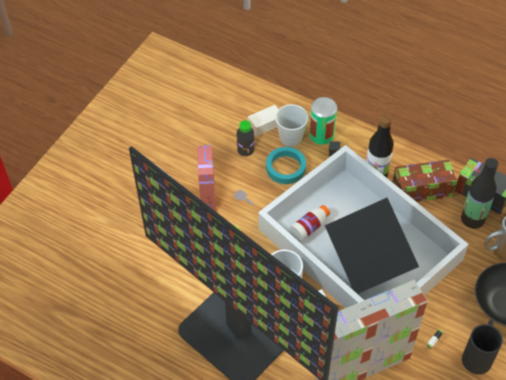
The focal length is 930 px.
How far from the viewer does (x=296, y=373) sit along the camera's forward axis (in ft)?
6.838

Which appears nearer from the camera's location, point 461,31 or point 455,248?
point 455,248

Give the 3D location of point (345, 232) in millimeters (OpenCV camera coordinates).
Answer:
(214, 97, 2148)

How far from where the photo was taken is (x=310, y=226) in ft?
7.397

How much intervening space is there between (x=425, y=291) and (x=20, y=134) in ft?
5.553

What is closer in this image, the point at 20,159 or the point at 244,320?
the point at 244,320

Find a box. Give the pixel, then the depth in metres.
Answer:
[377, 332], 1.896 metres

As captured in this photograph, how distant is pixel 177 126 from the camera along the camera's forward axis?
249.1 cm

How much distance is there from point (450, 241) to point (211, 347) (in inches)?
24.30

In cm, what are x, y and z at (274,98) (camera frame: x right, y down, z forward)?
(5.9, -24.9, 254.4)

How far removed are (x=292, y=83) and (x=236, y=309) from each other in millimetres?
1549

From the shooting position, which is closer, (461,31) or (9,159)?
(9,159)

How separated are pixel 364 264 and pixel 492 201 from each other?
14.05 inches

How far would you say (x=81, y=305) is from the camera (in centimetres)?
218.5

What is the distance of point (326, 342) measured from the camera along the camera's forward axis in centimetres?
176.5

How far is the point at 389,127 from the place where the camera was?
2216mm

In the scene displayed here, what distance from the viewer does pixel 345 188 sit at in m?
2.367

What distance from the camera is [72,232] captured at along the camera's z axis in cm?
230.2
